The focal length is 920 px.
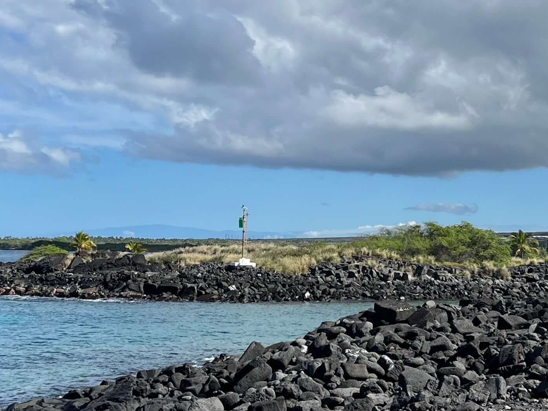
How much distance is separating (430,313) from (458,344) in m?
4.07

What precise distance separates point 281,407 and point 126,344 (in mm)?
14244

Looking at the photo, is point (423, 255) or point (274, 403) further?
point (423, 255)

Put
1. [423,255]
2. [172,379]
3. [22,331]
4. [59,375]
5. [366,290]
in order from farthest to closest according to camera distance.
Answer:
[423,255] > [366,290] > [22,331] > [59,375] > [172,379]

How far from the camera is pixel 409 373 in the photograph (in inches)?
568

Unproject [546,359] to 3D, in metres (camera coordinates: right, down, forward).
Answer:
(4.43, 2.51, 14.63)

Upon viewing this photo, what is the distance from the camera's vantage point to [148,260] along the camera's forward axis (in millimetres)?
63436

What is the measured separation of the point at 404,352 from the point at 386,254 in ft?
139

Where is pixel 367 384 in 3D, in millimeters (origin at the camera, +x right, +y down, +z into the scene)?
(1490, 2804, 14464)

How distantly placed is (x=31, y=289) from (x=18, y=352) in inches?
1191

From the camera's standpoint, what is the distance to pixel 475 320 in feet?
72.3

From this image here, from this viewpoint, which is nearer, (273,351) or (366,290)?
(273,351)

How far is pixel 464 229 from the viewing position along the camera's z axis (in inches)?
2421

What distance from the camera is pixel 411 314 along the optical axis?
2213cm

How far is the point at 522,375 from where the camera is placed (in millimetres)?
14033

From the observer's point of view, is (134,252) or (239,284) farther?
(134,252)

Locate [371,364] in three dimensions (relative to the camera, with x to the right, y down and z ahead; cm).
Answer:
(170, 274, 1587)

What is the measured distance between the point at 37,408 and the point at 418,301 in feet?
93.8

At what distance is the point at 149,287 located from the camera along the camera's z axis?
4902cm

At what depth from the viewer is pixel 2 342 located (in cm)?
2672

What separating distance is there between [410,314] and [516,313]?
3832mm

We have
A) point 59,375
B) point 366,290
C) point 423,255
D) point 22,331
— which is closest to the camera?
point 59,375

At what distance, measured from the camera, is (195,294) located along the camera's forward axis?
47.4m
